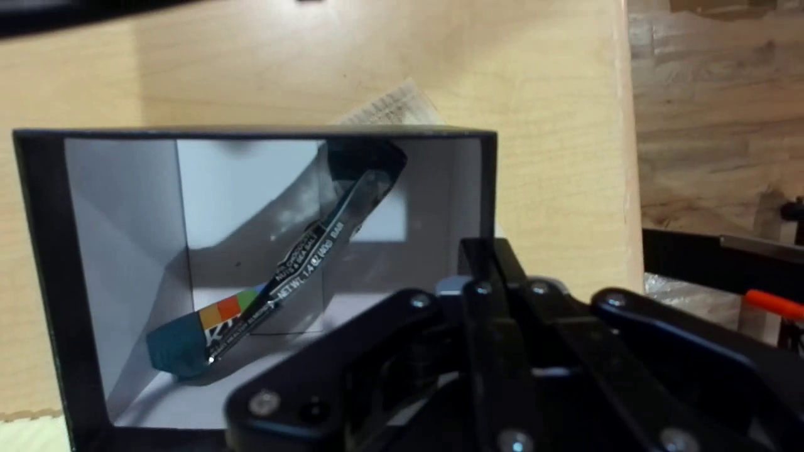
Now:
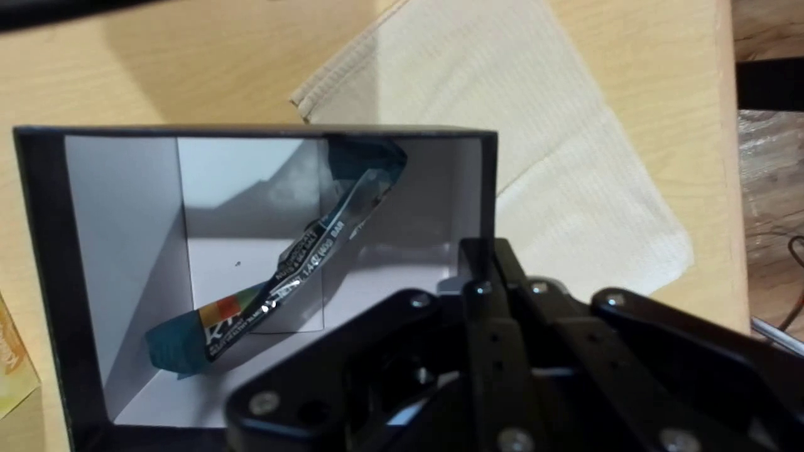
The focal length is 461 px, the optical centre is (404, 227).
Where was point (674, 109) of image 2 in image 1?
[584, 280]
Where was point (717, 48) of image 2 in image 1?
[624, 227]
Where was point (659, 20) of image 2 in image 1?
[571, 192]
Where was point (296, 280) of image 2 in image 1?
moved
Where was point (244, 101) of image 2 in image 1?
hidden
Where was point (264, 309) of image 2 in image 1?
moved
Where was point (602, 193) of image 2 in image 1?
hidden
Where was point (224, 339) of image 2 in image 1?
moved
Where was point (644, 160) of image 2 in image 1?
hidden
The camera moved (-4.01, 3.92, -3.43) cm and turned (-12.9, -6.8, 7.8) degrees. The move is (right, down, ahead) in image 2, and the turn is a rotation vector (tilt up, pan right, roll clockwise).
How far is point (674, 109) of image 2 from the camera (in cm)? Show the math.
Same point in image 1: (584, 280)
Lens distortion: small
Without the rotation = (584, 280) rotated by (12.9, 6.8, -7.8) degrees = (650, 146)
Parallax in y = 146 - 109 = 37 px
Pixels from centre = 146 - 227 = -81 px
Depth = (focal length · move down - pixels from centre · move ahead) / parallax = (461 · 3.92 - (-81) · (-3.43)) / 37 = (1807.12 - 277.83) / 37 = 1529.29 / 37 = 41.3 cm
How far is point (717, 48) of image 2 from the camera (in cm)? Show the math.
Same point in image 1: (624, 227)
Lens distortion: small
Without the rotation = (624, 227) rotated by (12.9, 6.8, -7.8) degrees = (695, 80)
Parallax in y = 80 - 48 = 32 px
Pixels from centre = 80 - 227 = -147 px
Depth = (focal length · move down - pixels from centre · move ahead) / parallax = (461 · 3.92 - (-147) · (-3.43)) / 32 = (1807.12 - 504.21) / 32 = 1302.91 / 32 = 40.7 cm
